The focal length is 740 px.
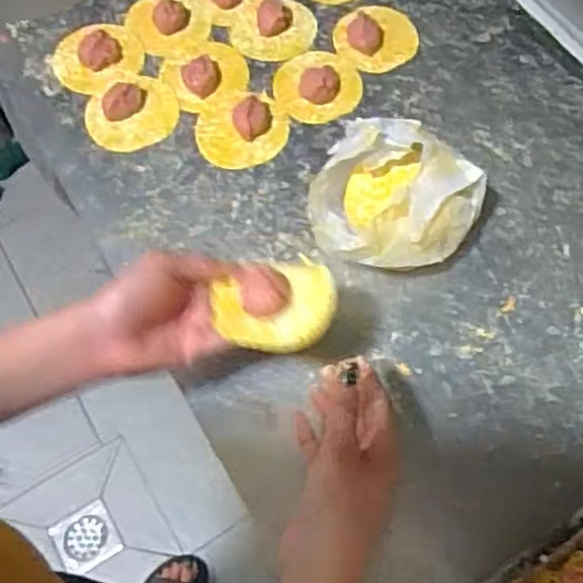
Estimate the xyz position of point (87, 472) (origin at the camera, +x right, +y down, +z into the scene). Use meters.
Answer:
(-0.351, 0.314, 1.380)

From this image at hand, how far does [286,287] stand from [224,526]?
0.911m

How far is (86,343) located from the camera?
1.554 ft

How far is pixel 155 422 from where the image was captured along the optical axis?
1393mm

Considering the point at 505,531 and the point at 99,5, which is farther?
the point at 99,5

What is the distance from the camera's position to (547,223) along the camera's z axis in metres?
0.623

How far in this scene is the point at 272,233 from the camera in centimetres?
64.0

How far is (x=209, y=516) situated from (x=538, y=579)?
0.919 metres

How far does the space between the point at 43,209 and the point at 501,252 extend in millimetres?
1231

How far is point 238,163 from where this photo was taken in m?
0.676

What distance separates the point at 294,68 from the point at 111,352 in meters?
0.352

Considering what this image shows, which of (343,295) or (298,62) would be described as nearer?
(343,295)

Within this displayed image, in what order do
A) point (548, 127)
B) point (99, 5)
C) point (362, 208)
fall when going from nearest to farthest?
point (362, 208) → point (548, 127) → point (99, 5)

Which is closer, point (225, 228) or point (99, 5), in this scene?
point (225, 228)

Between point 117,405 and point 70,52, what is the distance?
80.1cm

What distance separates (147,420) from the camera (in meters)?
1.397

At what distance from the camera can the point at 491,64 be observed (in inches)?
27.40

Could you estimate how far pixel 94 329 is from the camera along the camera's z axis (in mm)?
473

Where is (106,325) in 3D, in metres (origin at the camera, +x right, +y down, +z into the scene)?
(-0.111, 0.019, 0.473)

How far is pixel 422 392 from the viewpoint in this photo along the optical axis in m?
0.571

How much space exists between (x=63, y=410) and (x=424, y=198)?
102.8 centimetres

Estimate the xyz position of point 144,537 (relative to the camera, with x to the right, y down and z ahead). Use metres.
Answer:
(-0.241, 0.411, 1.324)

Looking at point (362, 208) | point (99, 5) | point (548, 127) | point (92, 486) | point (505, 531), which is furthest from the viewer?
point (92, 486)
